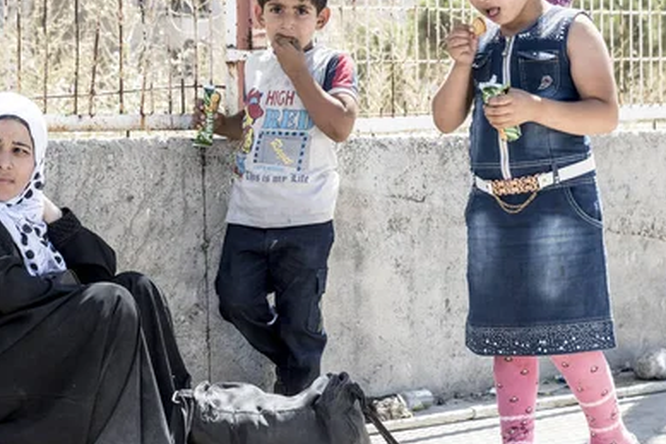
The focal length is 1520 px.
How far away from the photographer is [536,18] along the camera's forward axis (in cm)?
450

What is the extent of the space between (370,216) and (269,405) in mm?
1494

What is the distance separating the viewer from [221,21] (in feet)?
18.3

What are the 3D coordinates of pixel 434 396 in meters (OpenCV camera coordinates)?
(0.40, 0.70, 6.06)

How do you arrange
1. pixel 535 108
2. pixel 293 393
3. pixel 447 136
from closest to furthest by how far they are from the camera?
pixel 535 108 < pixel 293 393 < pixel 447 136

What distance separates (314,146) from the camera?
5157 mm

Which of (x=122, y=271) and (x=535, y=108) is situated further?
(x=122, y=271)

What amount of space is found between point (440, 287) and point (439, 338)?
0.68 feet

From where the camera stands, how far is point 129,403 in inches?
172

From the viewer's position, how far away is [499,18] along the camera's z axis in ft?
14.7

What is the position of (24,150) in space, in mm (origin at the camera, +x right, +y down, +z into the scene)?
(-921, -215, 4548)

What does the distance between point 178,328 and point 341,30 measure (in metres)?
1.38

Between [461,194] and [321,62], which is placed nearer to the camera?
[321,62]

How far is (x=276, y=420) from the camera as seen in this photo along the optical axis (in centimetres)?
447

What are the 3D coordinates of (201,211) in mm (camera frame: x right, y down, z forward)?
(-471, -37, 5426)

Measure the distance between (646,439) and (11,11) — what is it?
262 centimetres

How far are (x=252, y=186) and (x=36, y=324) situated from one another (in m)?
1.10

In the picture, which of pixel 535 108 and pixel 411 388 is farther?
pixel 411 388

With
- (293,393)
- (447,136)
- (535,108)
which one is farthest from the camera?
(447,136)

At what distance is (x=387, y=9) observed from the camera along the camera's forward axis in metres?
6.00

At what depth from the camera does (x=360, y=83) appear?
6.05 metres

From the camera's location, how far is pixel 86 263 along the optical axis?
4722 millimetres

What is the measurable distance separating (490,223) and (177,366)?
1.08 m
